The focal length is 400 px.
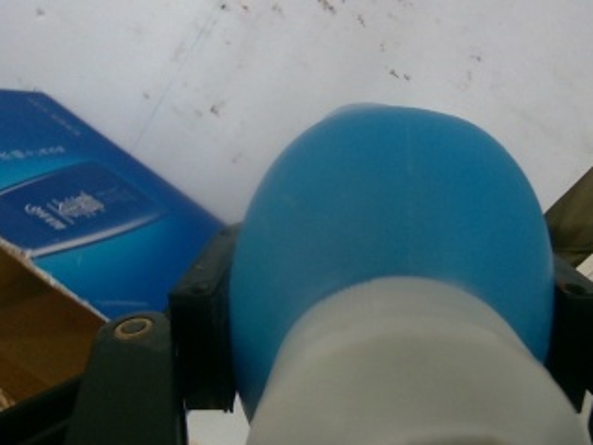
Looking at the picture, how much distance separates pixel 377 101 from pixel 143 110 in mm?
195

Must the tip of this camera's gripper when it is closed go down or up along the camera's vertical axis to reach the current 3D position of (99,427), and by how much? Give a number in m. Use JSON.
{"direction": "down", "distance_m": 0.018}

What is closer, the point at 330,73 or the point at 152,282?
the point at 152,282

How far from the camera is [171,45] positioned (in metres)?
0.329

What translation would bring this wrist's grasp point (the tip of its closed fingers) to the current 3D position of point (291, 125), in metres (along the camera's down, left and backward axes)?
(-0.087, 0.022, -0.216)

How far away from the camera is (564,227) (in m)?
0.403

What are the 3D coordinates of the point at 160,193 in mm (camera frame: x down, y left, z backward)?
(-24, 113, -345)

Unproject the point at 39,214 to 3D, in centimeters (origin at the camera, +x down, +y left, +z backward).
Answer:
(-0.5, 14.6, -24.1)

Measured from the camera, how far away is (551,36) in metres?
0.289

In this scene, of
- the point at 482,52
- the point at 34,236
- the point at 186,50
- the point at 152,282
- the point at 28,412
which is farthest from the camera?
the point at 186,50

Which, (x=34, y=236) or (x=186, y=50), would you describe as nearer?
(x=34, y=236)

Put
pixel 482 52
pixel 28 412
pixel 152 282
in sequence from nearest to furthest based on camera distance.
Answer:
pixel 28 412 < pixel 152 282 < pixel 482 52

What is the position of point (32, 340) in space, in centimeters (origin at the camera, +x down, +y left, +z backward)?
(8.0, 17.8, -28.6)

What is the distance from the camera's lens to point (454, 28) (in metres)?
0.289

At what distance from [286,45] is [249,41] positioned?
2.9 centimetres

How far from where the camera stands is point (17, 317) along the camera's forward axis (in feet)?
0.958

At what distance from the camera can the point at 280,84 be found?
321mm

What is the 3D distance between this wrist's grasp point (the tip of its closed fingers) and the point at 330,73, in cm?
23.5

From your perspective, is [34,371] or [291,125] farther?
[291,125]

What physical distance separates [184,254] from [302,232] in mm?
240

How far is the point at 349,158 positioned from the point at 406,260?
2.3cm

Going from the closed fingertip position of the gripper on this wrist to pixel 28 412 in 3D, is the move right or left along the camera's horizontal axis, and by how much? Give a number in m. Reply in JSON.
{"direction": "left", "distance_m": 0.061}

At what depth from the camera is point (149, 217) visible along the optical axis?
0.310 m

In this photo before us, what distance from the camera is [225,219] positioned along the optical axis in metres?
0.363

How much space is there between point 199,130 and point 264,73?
2.87 inches

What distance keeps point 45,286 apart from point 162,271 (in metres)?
0.122

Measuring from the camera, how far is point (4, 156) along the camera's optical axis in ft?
0.865
